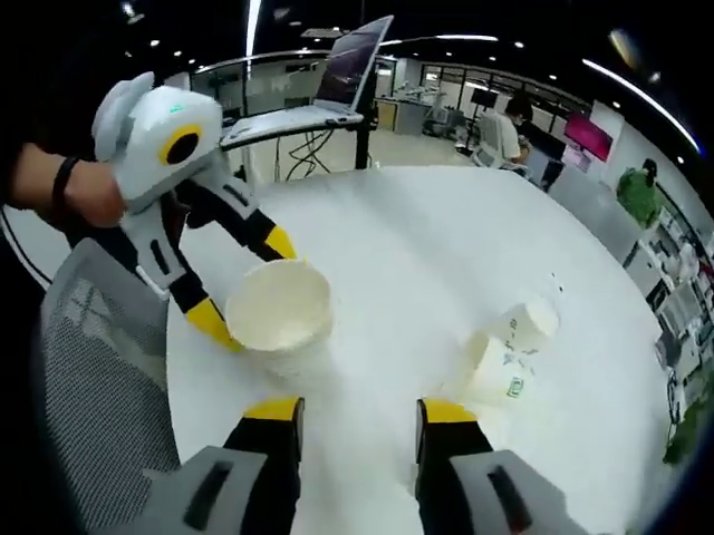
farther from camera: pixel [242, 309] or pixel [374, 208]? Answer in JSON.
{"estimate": "pixel [374, 208]"}
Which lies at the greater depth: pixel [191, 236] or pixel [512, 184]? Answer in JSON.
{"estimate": "pixel [512, 184]"}
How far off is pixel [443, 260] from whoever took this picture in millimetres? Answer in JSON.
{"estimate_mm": 336}
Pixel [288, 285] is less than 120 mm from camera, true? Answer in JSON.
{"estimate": false}
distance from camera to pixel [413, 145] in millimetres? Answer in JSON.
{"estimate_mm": 3447}
